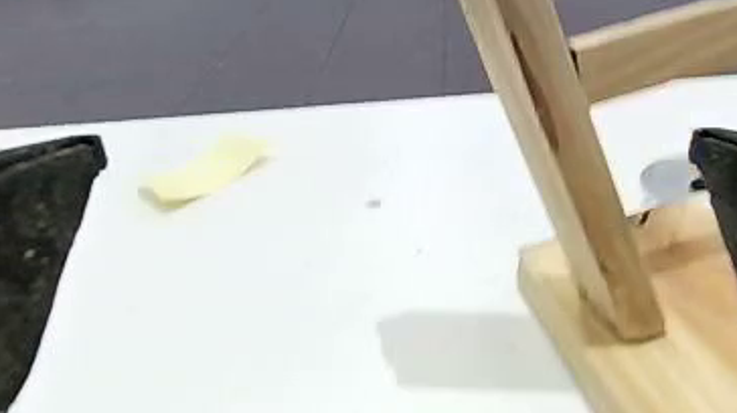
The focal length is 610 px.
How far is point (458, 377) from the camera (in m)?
0.260
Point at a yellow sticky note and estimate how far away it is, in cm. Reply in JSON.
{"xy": [231, 156], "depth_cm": 44.1}
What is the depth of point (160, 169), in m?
0.440
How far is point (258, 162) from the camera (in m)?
0.435
